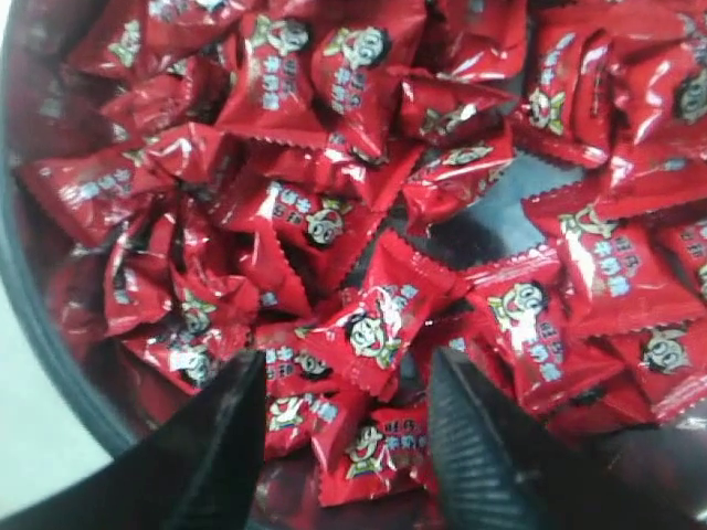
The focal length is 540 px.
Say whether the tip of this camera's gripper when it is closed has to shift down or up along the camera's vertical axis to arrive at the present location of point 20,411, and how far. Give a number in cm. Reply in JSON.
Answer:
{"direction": "down", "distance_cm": 3.0}

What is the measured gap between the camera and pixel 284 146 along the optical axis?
0.493 ft

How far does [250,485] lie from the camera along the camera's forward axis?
0.100m

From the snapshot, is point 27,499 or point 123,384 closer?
point 123,384

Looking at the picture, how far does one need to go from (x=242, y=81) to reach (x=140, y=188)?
3.9 centimetres

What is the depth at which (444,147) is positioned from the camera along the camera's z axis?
0.145 meters

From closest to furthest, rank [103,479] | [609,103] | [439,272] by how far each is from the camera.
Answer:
[103,479]
[609,103]
[439,272]

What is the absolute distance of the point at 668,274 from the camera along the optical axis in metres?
0.134

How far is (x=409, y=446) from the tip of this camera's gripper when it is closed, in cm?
4.1

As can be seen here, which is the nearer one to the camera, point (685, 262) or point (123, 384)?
point (685, 262)

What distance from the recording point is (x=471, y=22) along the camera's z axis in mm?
138

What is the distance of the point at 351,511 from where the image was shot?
14.8 cm

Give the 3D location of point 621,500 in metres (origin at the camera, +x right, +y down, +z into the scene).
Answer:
(0.031, 0.030, 0.064)

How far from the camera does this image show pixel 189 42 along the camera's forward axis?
0.152 metres

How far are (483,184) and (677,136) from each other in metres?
0.045

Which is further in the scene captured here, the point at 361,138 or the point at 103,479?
the point at 361,138

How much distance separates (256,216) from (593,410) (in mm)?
104

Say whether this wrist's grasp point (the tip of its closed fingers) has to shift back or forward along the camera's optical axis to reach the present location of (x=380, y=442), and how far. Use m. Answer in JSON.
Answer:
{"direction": "forward", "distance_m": 0.032}

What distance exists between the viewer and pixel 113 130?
0.166 meters

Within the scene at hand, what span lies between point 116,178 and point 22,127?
0.028m

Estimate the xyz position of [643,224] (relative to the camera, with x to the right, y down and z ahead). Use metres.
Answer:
(0.074, -0.004, 0.139)

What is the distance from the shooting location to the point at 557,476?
0.230 ft

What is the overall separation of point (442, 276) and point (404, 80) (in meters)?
0.054

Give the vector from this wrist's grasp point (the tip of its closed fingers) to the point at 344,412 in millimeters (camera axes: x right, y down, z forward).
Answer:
(-2, 16, 33)

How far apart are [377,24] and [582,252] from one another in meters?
0.078

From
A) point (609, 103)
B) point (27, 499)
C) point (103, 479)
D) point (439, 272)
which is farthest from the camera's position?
point (27, 499)

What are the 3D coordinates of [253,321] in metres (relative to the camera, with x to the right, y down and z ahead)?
(-0.028, 0.023, 0.157)
